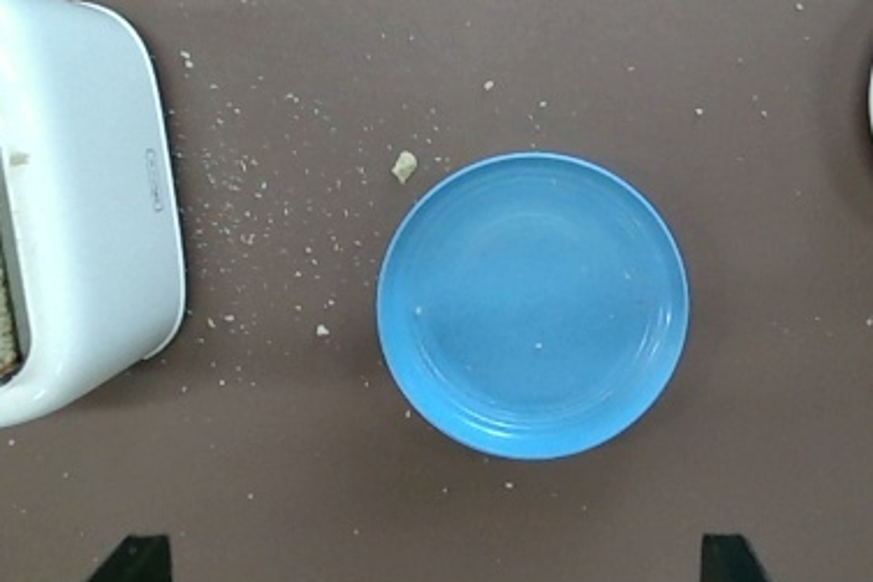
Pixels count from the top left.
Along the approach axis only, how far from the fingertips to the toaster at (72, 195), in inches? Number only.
11.1

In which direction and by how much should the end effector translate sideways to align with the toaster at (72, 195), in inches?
7.9 left

